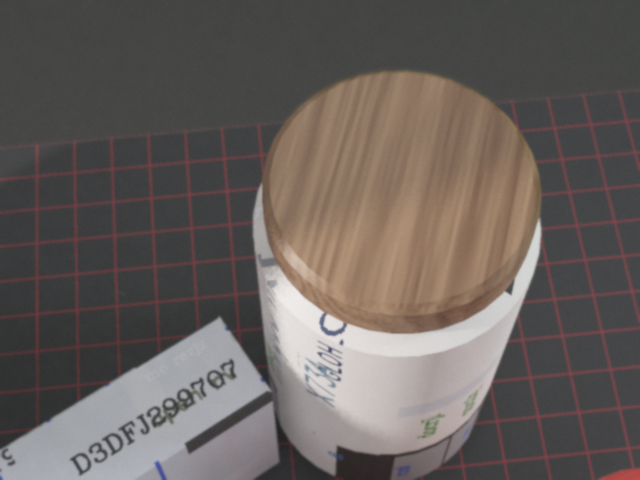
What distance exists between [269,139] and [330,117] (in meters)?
0.165

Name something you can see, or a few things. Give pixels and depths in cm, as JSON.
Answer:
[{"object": "jar", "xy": [391, 268], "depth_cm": 26.5}]

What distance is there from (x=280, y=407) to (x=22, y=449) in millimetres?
85

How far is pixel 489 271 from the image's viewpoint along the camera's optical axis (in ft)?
0.869

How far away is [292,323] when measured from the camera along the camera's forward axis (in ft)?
0.944

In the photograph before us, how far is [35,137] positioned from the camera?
1.213 m

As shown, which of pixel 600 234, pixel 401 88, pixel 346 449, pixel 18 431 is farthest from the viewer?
pixel 600 234

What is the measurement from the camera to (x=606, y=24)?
4.189 ft

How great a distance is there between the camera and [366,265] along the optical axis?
10.45 inches

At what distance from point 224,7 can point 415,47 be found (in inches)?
8.42

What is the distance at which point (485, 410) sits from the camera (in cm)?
39.8

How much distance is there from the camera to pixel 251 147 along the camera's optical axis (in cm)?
44.4

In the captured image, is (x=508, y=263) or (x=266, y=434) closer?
(x=508, y=263)

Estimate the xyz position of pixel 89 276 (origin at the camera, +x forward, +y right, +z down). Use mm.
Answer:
(420, -82, 13)

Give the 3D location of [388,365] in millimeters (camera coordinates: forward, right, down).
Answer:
(282, 16, 30)

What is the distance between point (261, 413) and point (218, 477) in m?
0.037

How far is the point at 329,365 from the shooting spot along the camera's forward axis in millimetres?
294

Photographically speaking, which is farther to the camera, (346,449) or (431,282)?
(346,449)
